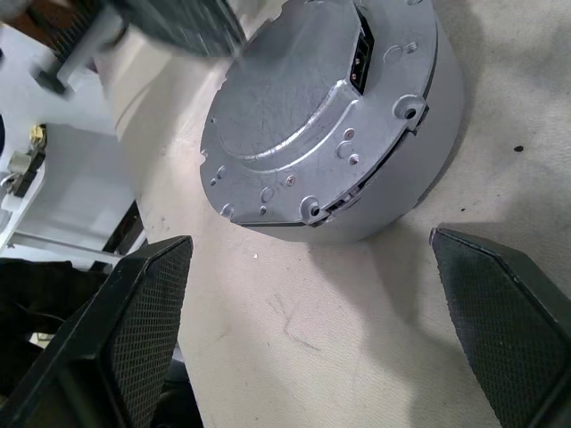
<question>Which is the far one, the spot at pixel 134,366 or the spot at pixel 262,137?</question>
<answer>The spot at pixel 262,137 lies farther out.</answer>
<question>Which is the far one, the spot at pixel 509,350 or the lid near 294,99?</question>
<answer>The lid near 294,99 lies farther out.</answer>
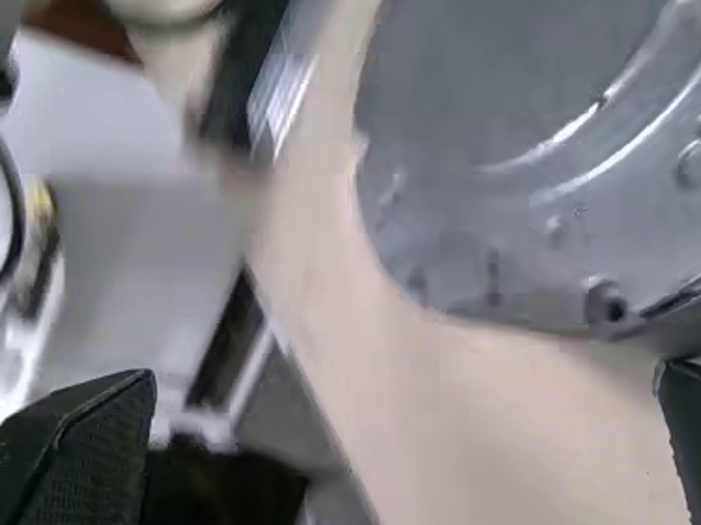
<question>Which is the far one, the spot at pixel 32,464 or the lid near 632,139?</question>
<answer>The lid near 632,139 lies farther out.</answer>
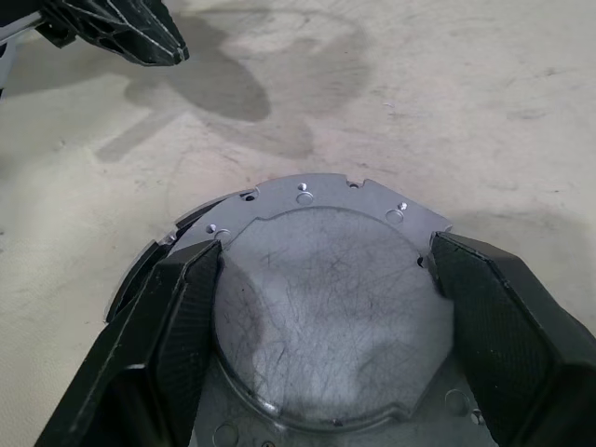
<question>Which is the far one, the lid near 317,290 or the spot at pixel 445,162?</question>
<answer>The spot at pixel 445,162 lies farther out.</answer>
